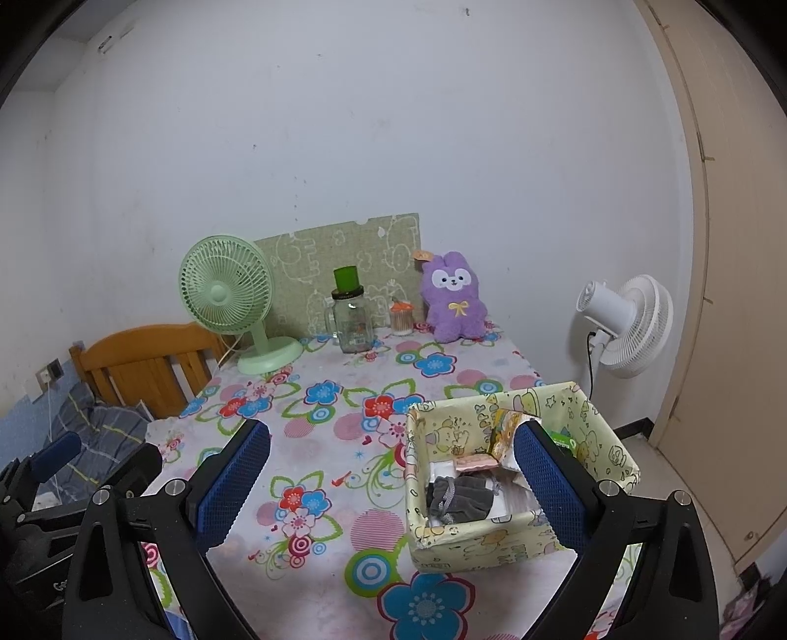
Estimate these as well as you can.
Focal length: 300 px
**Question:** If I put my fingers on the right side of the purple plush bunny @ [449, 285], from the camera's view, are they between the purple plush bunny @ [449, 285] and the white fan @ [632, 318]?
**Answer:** yes

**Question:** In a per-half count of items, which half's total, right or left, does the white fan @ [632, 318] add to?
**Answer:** right

